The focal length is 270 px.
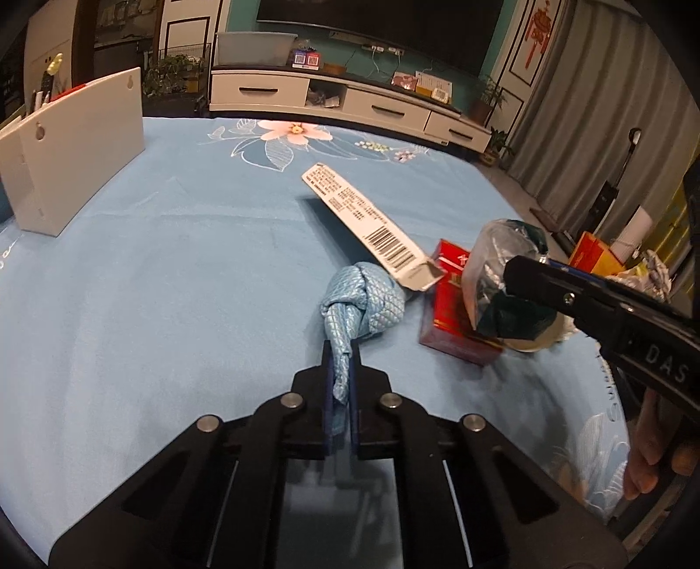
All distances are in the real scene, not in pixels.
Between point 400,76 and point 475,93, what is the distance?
68.9 cm

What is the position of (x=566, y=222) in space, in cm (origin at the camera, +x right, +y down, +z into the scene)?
(188.6, -48.4, 159.0)

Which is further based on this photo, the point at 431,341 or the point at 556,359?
the point at 556,359

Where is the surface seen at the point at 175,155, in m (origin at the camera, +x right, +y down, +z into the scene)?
(-0.195, -0.149, 0.251)

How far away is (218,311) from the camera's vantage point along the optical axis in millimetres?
147

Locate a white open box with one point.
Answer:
(74, 149)

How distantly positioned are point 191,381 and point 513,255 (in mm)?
176

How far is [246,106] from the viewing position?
1.320m

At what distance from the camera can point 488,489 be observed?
0.131 ft

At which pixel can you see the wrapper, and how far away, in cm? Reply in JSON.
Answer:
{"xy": [498, 271], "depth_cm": 11.9}

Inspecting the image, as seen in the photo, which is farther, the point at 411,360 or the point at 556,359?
the point at 556,359

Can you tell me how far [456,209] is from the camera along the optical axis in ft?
0.983

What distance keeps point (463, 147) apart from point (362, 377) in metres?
2.254

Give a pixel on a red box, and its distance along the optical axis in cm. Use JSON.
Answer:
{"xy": [450, 315], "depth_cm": 15.6}

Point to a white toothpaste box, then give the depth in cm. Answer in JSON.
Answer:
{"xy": [363, 227], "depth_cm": 16.3}

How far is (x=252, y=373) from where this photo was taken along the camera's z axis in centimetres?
12.9

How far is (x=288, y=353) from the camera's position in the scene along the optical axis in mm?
141

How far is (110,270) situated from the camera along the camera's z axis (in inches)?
5.54

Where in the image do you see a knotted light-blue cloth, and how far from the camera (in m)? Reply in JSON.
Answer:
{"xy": [365, 302], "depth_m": 0.135}

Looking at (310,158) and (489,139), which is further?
(489,139)

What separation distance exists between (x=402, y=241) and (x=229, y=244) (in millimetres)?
120

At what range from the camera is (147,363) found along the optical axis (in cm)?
11.4
